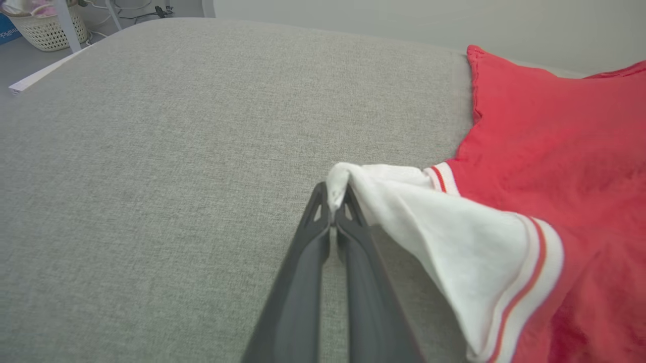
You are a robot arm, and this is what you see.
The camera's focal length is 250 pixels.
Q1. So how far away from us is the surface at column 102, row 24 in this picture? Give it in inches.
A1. 43.4 inches

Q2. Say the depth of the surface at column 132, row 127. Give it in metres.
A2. 0.193 metres

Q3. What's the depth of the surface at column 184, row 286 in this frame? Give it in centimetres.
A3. 12.9 centimetres

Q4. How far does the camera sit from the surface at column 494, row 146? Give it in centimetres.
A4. 20.6 centimetres

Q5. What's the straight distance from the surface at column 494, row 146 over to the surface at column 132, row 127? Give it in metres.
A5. 0.299 metres

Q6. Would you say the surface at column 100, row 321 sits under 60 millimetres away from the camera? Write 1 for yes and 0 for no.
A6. 0

